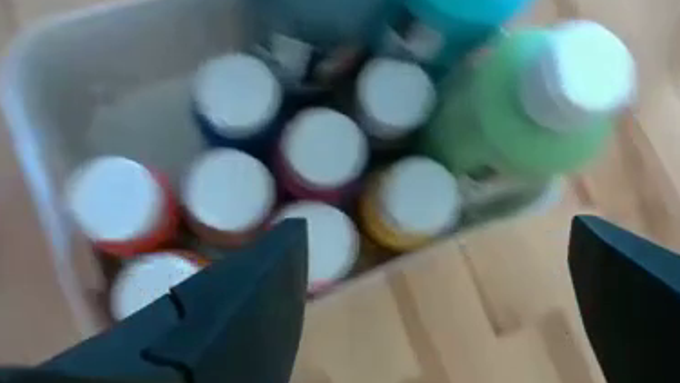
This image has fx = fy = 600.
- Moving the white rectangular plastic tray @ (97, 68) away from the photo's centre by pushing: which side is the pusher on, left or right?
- right
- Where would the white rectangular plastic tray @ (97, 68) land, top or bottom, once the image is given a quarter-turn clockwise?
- top
